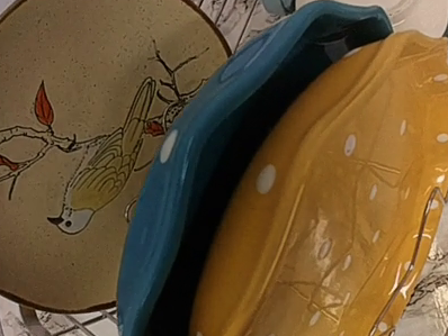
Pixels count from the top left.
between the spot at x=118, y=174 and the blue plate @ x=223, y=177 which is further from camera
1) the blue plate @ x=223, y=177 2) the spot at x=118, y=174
2)
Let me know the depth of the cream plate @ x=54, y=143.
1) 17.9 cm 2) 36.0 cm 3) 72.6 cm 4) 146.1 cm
1)
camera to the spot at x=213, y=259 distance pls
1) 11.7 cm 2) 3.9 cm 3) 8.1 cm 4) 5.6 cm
3)
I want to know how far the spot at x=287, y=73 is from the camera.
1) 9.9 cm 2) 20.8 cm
1)
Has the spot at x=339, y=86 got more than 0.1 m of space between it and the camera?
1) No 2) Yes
1)
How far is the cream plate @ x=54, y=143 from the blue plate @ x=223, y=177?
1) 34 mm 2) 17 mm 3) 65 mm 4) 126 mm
4)
